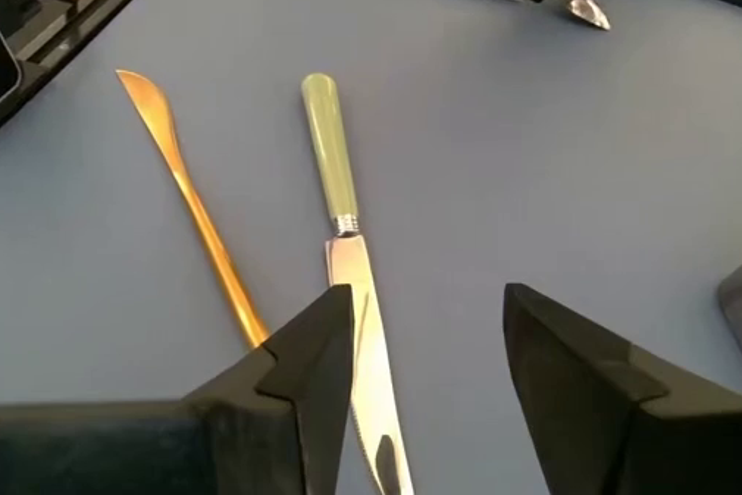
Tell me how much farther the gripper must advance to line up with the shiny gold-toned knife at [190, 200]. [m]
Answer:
0.112
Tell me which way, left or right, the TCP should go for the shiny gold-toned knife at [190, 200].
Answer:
left
